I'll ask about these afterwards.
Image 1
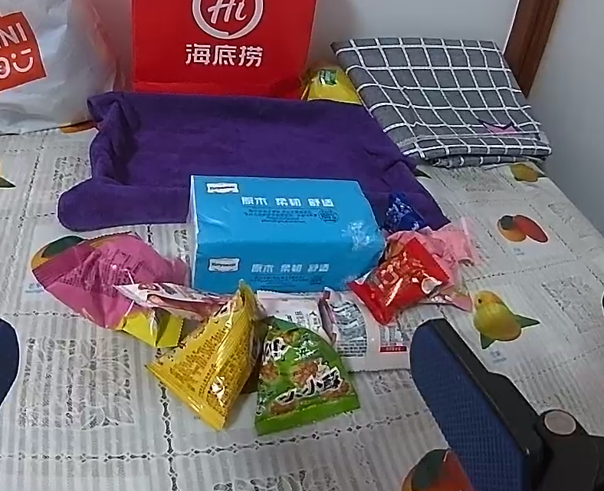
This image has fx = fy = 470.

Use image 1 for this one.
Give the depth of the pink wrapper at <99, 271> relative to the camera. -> 30.4 cm.
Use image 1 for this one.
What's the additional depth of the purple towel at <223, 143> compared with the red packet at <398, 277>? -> My estimate is 17.8 cm.
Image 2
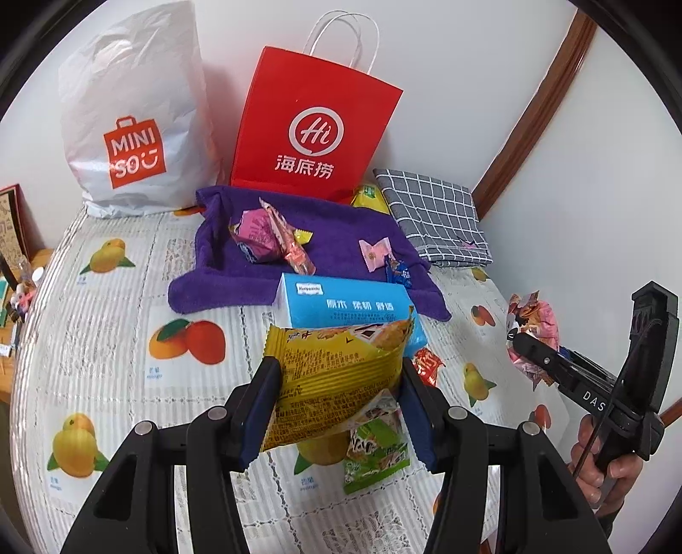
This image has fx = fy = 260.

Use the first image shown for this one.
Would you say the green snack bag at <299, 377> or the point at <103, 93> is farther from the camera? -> That's the point at <103, 93>.
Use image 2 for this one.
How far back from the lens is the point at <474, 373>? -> About 35.0 cm from the camera.
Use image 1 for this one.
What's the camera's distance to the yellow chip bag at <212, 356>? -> Roughly 28.9 cm.
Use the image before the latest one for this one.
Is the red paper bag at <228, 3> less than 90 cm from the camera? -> Yep
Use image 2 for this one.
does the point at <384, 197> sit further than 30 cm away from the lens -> Yep
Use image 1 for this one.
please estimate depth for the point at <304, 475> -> Roughly 28.1 cm from the viewpoint.
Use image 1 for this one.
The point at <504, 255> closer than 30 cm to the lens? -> Nope
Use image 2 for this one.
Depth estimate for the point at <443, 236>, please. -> Roughly 54.5 cm from the viewpoint.
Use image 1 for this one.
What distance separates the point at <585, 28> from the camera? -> Approximately 66.0 cm.
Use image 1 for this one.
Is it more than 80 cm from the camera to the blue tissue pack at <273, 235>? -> Nope
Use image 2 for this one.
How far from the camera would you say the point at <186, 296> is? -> Estimated at 24.2 cm.
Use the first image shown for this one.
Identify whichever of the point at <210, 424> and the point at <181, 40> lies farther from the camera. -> It would be the point at <181, 40>.
